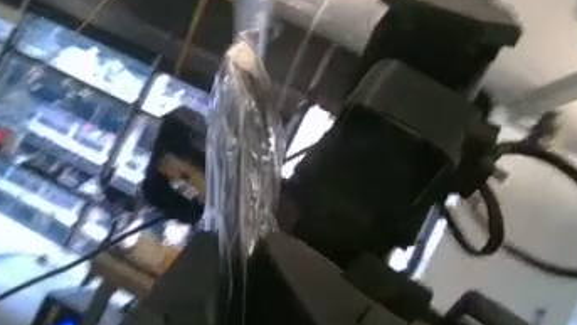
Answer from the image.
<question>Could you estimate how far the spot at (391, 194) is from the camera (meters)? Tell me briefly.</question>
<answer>Around 0.24 metres.</answer>
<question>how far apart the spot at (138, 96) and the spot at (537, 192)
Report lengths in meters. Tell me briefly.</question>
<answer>roughly 3.34 metres</answer>
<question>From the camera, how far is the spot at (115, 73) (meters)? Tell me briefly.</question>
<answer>Maybe 4.69 metres.</answer>
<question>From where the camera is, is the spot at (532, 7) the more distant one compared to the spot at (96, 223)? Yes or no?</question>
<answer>no</answer>
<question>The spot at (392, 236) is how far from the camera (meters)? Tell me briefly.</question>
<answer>Around 0.25 metres.</answer>
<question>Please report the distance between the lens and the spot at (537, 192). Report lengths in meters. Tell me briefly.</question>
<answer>Roughly 4.62 metres from the viewpoint.</answer>
